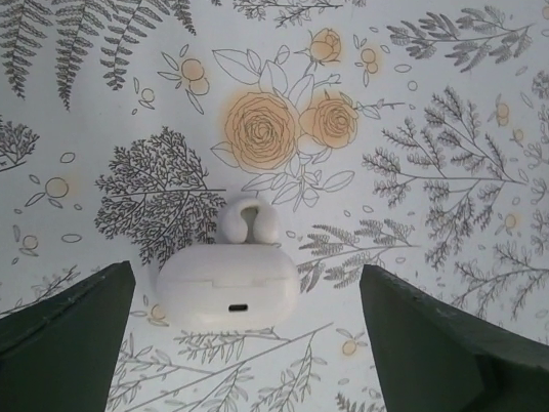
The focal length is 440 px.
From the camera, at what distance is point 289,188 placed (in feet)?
0.745

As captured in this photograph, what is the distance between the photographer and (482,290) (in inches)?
11.02

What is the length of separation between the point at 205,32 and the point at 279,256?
0.365ft

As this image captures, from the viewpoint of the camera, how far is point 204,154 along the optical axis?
0.210 m

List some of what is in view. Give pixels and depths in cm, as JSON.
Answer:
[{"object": "white curved earbud", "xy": [247, 221], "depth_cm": 21.6}, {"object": "charging case", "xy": [229, 289], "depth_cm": 19.2}]

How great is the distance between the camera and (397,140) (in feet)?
0.826

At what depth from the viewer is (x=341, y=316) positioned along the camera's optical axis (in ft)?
0.792

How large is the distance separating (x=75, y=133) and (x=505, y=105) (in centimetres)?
25.1

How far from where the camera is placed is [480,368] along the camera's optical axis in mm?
74

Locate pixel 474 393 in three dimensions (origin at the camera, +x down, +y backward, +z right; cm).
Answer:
(3.2, -7.6, 3.4)

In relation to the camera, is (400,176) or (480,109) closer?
(400,176)

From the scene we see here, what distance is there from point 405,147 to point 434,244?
0.061 metres

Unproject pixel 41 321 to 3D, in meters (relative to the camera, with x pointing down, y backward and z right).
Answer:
(0.024, -0.088, -0.049)

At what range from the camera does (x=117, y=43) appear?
193 millimetres

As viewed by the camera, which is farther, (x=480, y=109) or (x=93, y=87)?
(x=480, y=109)

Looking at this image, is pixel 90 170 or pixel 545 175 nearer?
pixel 90 170

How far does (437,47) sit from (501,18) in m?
0.053

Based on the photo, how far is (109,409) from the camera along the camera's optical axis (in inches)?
7.71
